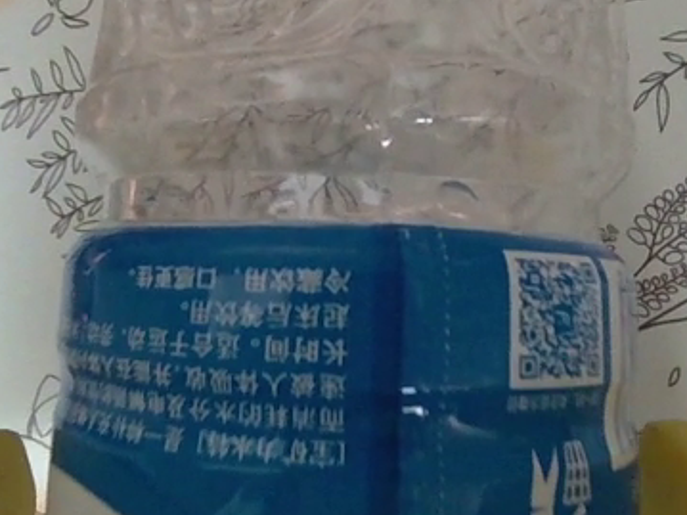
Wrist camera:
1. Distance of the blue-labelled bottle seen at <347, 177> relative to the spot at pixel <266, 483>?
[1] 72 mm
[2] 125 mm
[1] 72 mm
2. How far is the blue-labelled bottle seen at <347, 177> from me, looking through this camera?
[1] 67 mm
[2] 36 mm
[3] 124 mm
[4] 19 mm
[3] 124 mm
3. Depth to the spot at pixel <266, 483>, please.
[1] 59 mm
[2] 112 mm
[1] 59 mm
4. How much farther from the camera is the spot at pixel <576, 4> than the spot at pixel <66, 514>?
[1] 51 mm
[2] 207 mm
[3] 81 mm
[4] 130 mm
[1] 51 mm
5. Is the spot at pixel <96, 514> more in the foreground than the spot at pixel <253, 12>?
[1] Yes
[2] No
[1] Yes
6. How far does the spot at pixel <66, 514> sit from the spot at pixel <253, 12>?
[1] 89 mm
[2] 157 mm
[1] 89 mm
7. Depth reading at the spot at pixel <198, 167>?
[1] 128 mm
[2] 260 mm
[1] 128 mm
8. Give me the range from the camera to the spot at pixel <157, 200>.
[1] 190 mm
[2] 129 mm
[2] 129 mm
